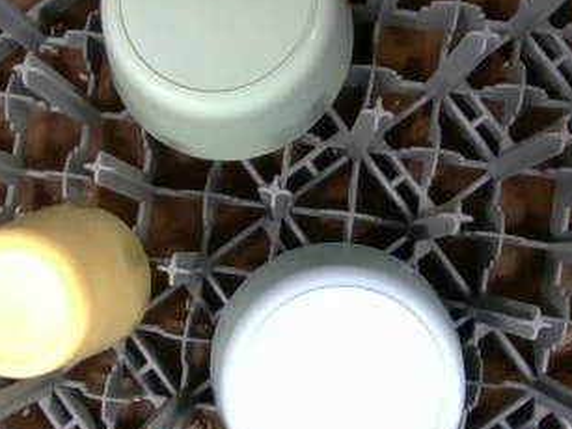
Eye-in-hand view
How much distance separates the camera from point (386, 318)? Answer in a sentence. Looking through the camera, point (386, 318) is about 23.9 centimeters away.
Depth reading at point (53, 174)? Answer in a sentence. From the lens, point (53, 174) is about 32.6 centimeters away.
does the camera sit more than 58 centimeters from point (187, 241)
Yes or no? No.
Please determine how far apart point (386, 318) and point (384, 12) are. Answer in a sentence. The distance separating point (386, 318) and point (384, 12) is roughly 16.6 centimeters.
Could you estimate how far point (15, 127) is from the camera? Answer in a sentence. Along the camera's viewing axis, point (15, 127) is 32.6 centimeters out.
